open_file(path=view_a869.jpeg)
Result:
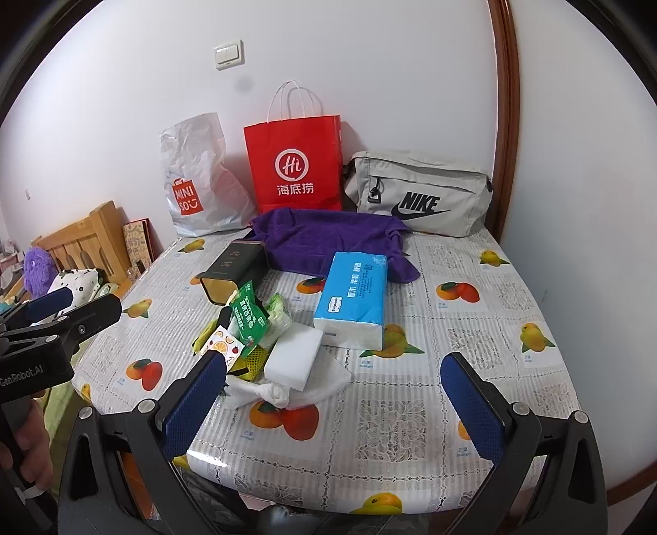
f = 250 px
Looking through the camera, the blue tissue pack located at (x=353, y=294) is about 33.7 centimeters away.
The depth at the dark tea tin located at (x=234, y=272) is 38.9 centimeters.
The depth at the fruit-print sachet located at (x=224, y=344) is 29.9 centimeters.
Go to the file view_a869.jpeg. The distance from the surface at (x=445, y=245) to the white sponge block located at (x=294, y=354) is 42.6 centimeters.
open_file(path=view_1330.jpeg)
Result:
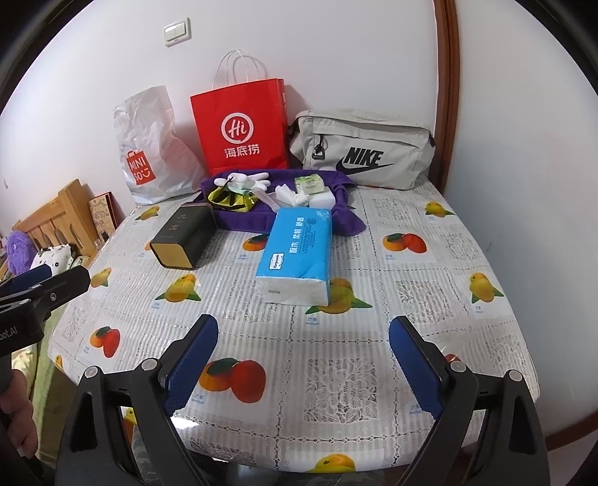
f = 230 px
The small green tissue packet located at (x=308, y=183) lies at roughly 43.2 centimeters from the camera.
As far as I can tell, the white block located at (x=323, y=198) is 42.2 centimeters from the camera.
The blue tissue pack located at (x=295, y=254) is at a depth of 29.2 centimeters.
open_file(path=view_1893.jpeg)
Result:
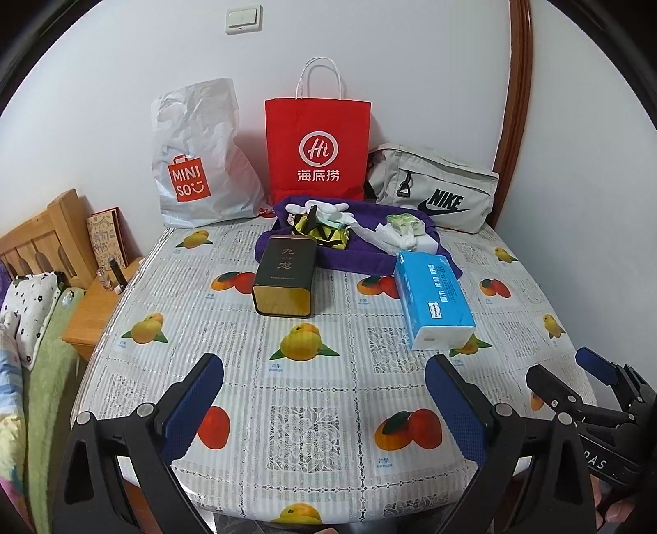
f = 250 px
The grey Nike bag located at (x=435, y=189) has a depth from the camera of 52.3 centimeters.
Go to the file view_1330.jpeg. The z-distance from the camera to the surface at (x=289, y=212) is 36.7 centimeters.
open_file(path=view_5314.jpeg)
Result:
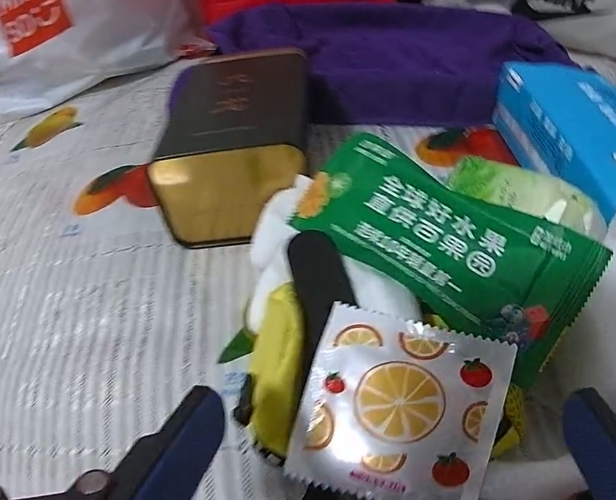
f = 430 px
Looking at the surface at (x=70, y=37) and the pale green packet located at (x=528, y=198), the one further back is the surface at (x=70, y=37).
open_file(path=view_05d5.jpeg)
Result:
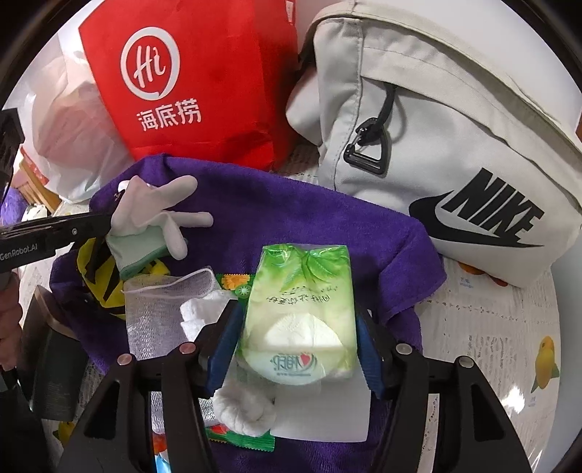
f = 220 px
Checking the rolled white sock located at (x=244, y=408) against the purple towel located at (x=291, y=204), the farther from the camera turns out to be the purple towel.
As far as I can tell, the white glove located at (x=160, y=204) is 16.8 centimeters from the camera.
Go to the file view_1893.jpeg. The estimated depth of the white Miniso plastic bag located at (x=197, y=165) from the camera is 40.5 centimeters.
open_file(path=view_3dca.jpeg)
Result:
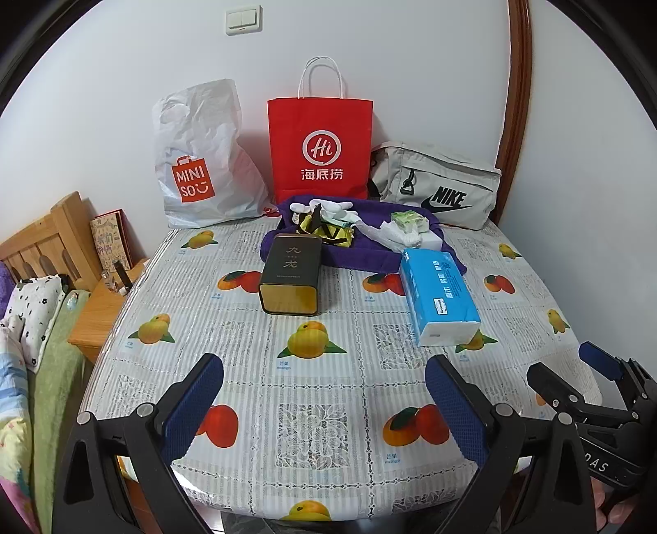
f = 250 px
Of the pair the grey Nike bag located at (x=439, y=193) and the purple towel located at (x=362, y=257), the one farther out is the grey Nike bag.
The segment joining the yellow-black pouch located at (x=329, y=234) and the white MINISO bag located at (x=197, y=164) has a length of 30.0 centimeters.
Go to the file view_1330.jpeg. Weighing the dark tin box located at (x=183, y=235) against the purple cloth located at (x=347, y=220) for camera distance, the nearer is the dark tin box.
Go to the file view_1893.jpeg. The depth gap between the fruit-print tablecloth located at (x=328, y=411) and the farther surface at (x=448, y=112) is 27.3 centimeters.
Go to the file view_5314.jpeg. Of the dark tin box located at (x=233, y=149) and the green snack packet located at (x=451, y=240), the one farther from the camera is the dark tin box.
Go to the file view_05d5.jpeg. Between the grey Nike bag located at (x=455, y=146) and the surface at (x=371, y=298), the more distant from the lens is the surface at (x=371, y=298).
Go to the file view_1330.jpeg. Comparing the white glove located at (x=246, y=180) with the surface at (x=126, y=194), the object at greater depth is the surface at (x=126, y=194).
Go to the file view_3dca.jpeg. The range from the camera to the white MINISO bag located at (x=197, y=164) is 40.7 centimeters.
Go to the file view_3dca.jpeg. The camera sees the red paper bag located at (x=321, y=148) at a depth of 49.9 centimeters.
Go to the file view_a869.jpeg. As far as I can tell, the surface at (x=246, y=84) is 53.4 centimeters from the camera.
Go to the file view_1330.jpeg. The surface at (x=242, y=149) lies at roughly 54.3 centimeters from the camera.
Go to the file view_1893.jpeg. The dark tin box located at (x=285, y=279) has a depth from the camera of 32.7 centimeters.
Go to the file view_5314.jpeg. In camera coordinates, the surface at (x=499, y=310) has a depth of 13.3 centimeters.
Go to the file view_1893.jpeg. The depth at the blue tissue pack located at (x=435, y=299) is 31.8 centimeters.
